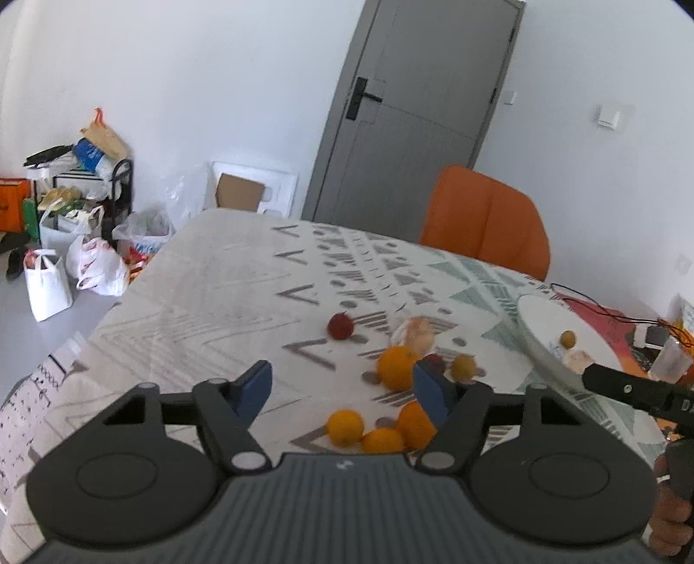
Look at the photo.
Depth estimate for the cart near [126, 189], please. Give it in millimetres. 1387 mm
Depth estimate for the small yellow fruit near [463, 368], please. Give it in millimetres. 283 mm
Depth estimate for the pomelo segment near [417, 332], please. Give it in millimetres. 314 mm
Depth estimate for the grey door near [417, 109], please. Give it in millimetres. 1484 mm
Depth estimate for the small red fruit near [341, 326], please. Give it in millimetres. 291 mm
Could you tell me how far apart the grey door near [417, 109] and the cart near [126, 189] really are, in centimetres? 161.4 cm
